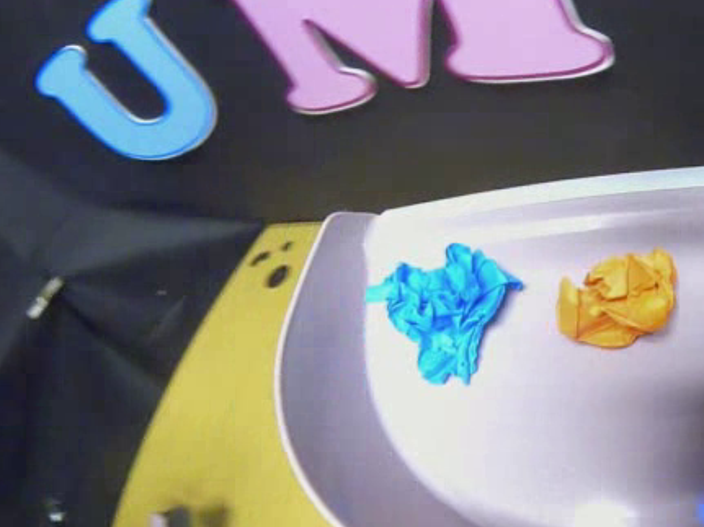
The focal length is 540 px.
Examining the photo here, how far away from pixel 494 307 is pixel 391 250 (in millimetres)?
48

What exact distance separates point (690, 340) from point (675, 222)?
4.5cm

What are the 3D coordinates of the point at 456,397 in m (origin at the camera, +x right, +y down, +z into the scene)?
(0.032, 0.048, 0.158)

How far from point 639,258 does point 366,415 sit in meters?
0.10

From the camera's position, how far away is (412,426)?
160mm

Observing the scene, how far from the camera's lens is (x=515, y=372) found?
152mm

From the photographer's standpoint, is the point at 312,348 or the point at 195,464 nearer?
the point at 312,348

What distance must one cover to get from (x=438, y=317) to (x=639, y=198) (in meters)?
0.08

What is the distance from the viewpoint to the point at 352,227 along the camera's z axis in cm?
19.9

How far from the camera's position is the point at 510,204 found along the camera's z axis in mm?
170

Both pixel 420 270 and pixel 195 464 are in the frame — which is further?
pixel 195 464

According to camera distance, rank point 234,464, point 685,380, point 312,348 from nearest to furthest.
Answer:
point 685,380, point 312,348, point 234,464

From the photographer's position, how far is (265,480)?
18.05 inches

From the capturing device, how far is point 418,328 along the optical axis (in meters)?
0.18

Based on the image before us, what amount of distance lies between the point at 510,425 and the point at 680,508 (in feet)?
0.19

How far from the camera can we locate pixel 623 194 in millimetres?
149

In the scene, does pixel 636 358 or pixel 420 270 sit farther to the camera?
pixel 420 270

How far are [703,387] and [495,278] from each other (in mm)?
79

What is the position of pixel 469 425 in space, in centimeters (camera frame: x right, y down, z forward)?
(3.4, 5.6, 15.0)

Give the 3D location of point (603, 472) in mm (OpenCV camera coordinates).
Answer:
(65, 65, 120)

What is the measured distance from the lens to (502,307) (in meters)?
0.17

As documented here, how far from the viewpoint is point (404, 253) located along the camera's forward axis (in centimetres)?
19.3

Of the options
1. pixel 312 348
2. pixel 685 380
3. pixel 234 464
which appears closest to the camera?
pixel 685 380
